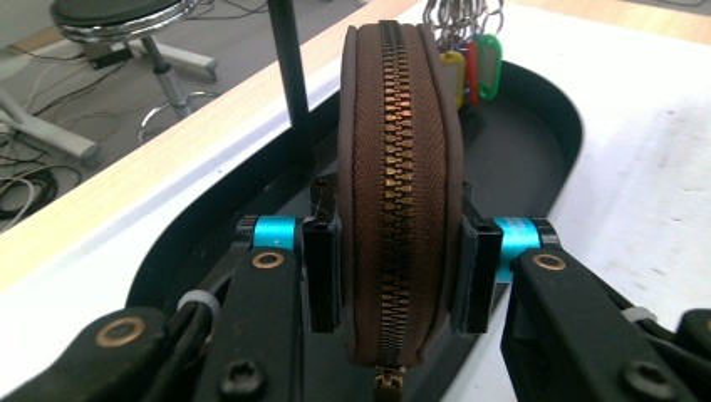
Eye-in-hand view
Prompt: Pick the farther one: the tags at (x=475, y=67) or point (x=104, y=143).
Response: point (x=104, y=143)

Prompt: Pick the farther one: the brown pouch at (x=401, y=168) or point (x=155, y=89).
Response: point (x=155, y=89)

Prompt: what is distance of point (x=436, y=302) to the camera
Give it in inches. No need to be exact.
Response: around 3 inches

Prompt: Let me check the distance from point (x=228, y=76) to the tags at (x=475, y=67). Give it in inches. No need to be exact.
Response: around 59 inches

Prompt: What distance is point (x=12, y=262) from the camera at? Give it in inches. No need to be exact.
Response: around 9 inches

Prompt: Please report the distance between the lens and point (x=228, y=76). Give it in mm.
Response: around 1527 millimeters

